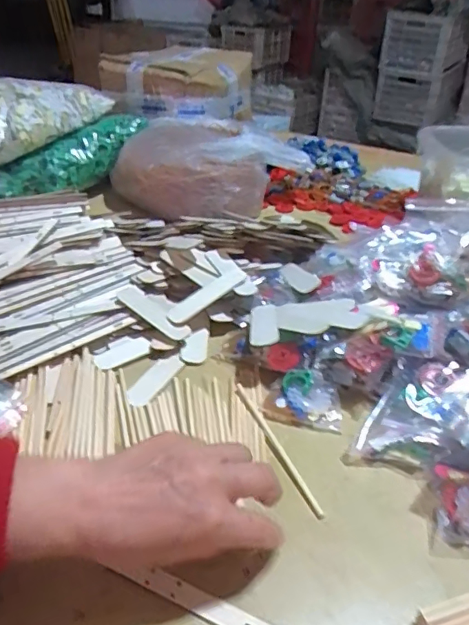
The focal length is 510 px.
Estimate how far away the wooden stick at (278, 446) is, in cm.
44.7
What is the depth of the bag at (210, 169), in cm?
88.0
